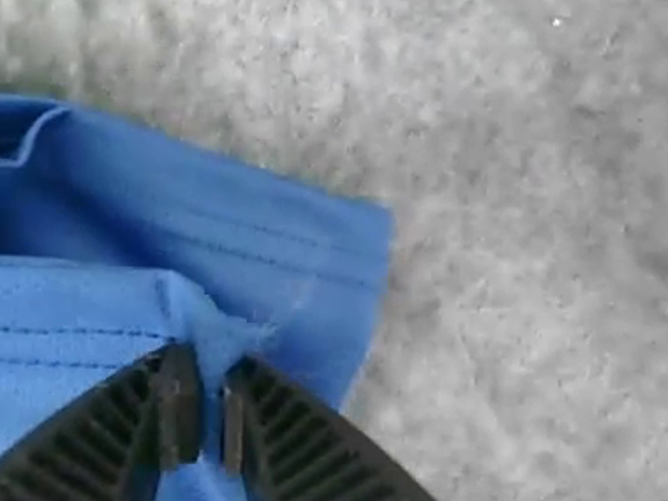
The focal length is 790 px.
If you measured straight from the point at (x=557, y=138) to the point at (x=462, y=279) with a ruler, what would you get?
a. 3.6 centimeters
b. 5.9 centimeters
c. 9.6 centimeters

a

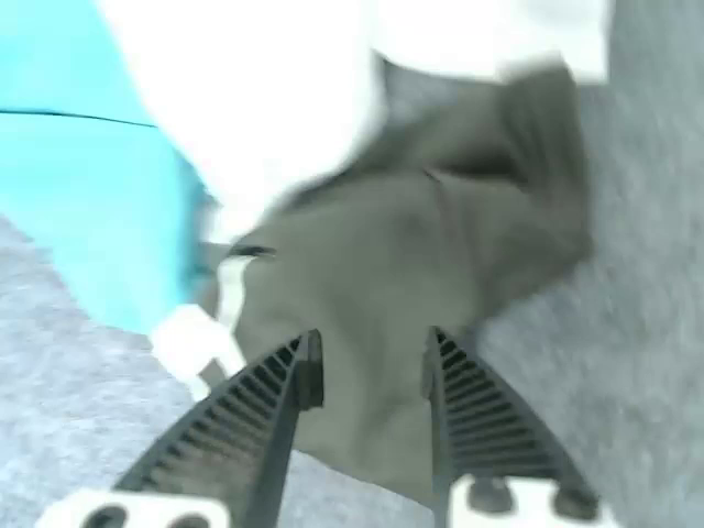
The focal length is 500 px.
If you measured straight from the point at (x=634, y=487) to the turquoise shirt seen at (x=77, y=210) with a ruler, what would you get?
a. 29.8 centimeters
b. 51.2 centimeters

a

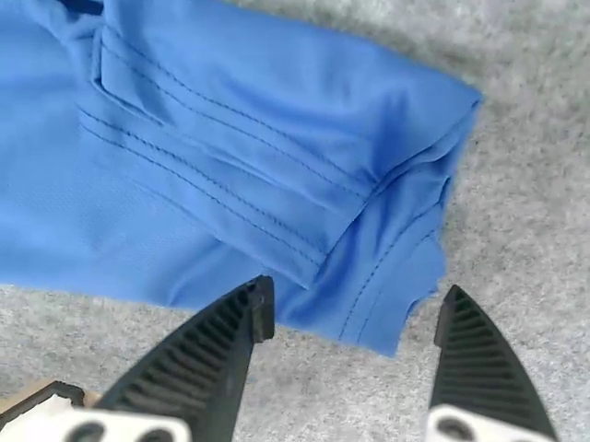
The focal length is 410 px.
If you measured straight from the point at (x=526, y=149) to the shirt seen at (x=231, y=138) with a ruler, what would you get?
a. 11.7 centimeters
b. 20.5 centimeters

a

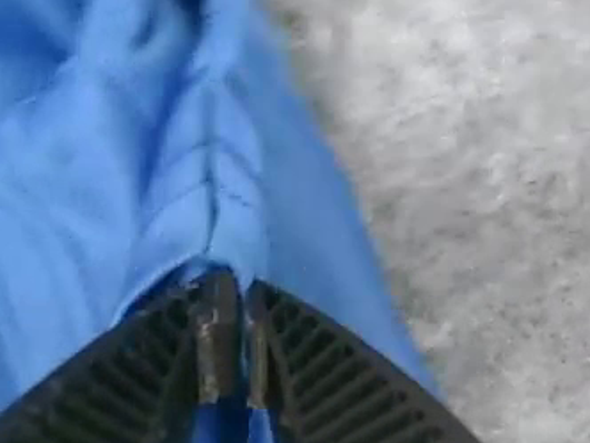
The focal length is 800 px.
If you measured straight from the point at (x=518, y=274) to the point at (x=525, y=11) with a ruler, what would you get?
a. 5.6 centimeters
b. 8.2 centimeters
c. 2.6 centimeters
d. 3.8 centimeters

a

